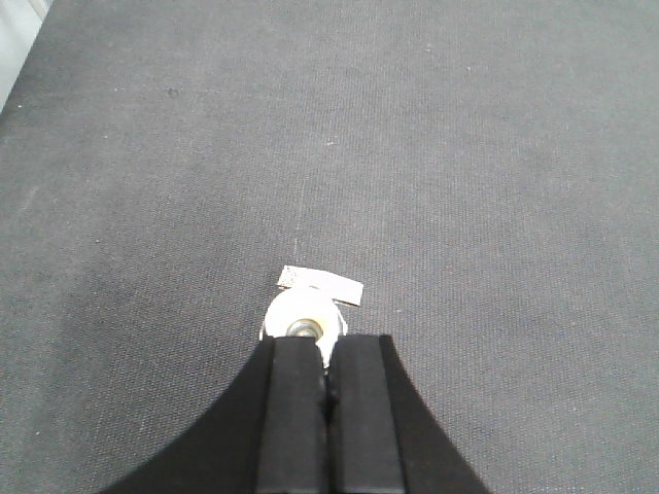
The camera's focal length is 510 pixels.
Input: Report the depth value at pixel x=29, y=160. Answer in mm. Number only.
Output: 373
Input: how far away is pixel x=139, y=188 from the camera in this shot
Answer in mm. Number only.
Output: 358
Input: Of the two, pixel x=119, y=375 and pixel x=33, y=146, which one is farther back?
Output: pixel x=33, y=146
Input: At what distance from the camera does pixel x=43, y=289 appear (mm)? Number only.
Output: 327
Input: I want to know how far pixel x=491, y=358 is from the camera. Answer in mm. Number only.
Output: 302
Input: From the camera, how far is pixel x=394, y=332 (mm)? Number only.
Output: 311
Input: how far apart pixel x=43, y=289 and pixel x=33, y=146
Answer in mm. Number only.
Output: 117
